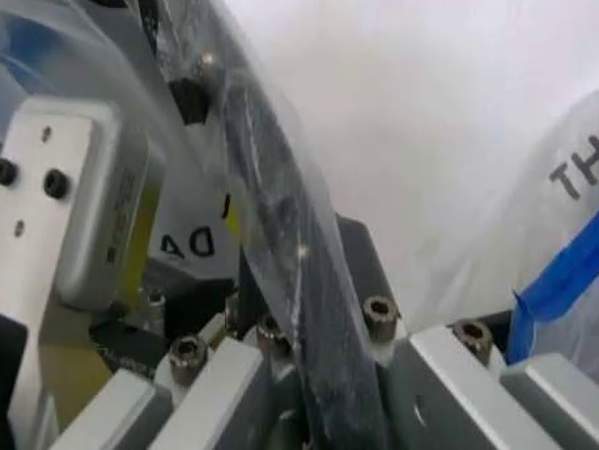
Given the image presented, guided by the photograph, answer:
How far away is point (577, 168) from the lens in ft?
1.386

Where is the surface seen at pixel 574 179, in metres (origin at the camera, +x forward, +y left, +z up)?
(0.423, -0.253, 0.032)

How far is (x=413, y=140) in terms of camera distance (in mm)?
419

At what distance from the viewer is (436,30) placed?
37.6 centimetres

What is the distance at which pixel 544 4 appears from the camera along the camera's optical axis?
1.264 ft

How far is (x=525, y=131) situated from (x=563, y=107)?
0.037 metres

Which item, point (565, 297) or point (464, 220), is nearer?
point (565, 297)

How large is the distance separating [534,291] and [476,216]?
81 mm

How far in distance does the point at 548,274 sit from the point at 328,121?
228mm

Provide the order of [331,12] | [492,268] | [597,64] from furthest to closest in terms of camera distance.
[492,268], [597,64], [331,12]

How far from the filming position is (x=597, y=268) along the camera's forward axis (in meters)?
0.381

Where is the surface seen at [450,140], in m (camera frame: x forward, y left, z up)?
(0.426, -0.143, 0.061)

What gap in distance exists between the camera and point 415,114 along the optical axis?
40.7 cm

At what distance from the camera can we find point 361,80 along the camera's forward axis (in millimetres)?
383

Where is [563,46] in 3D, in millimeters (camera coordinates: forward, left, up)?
(406, -234, 120)

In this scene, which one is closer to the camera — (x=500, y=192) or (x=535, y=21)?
(x=535, y=21)

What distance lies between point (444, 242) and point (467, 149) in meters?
0.084

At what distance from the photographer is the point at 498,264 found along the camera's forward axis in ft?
1.658

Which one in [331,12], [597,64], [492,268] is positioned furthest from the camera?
[492,268]

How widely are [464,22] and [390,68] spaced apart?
67 millimetres

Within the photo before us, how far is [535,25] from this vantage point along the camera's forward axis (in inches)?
15.41

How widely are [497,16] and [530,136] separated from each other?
0.107 metres

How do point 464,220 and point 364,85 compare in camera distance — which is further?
point 464,220
